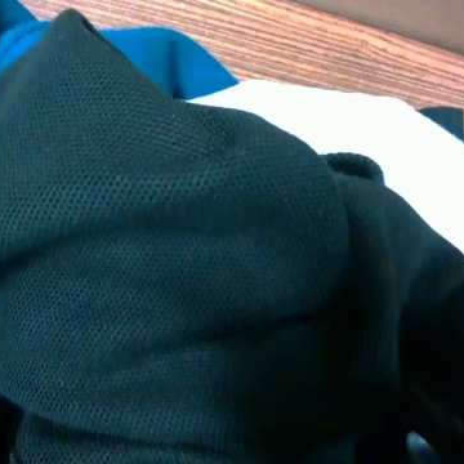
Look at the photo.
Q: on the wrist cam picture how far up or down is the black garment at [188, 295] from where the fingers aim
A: up by 0.036 m
